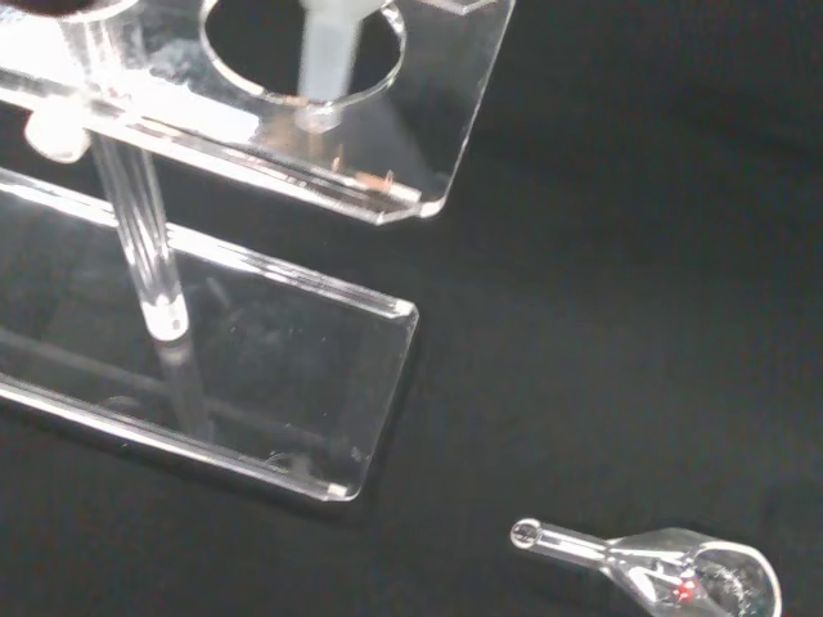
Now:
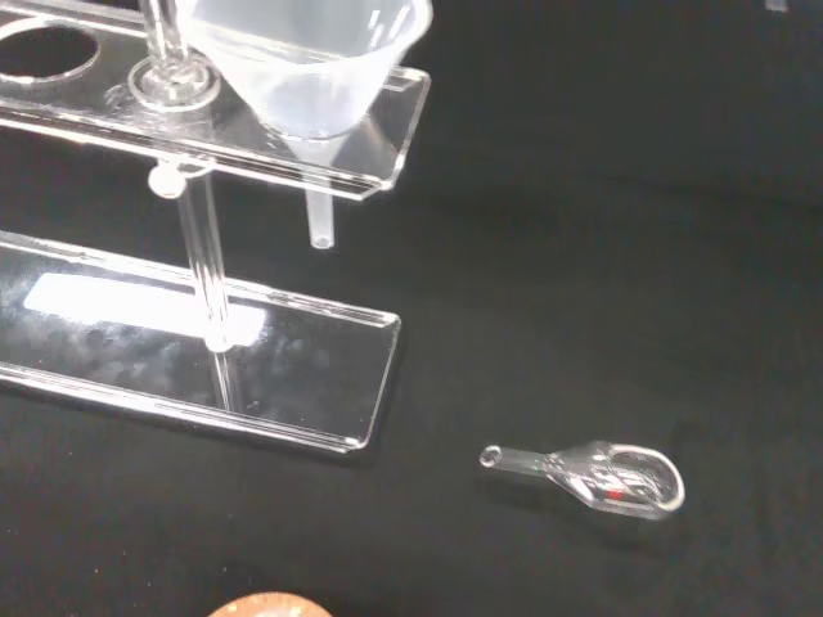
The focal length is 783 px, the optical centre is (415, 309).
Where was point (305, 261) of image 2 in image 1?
[296, 212]
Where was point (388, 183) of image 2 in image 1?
[435, 206]
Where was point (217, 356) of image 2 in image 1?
[164, 347]
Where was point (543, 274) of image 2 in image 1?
[614, 257]
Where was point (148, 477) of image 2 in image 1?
[52, 521]
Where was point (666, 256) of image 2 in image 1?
[778, 244]
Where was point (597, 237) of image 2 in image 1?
[689, 208]
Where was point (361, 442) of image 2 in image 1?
[352, 493]
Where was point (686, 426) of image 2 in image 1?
[786, 496]
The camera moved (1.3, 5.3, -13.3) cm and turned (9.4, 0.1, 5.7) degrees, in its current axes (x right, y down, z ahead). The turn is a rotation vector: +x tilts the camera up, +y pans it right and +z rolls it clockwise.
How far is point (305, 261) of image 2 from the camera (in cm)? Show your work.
Same point in image 1: (296, 212)
Lens distortion: small
With the camera's turn undone = (296, 212) rotated by (-9.4, -0.1, -5.7) degrees = (293, 353)
Disparity in y = 353 − 261 = 92 px
Pixels from centre = 353 − 309 = 44 px
Depth = (focal length × move down − pixels from centre × move ahead) / disparity = (783 × 5.3 − 44 × (-13.3)) / 92 = (4149.9 − (-585.2)) / 92 = 4735.1 / 92 = 51.5 cm
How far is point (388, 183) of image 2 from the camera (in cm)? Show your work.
Same point in image 1: (435, 206)
Lens distortion: small
With the camera's turn undone = (435, 206) rotated by (-9.4, -0.1, -5.7) degrees = (430, 333)
Disparity in y = 333 − 183 = 150 px
Pixels from centre = 333 − 309 = 24 px
Depth = (focal length × move down − pixels from centre × move ahead) / disparity = (783 × 5.3 − 24 × (-13.3)) / 150 = (4149.9 − (-319.2)) / 150 = 4469.1 / 150 = 29.8 cm
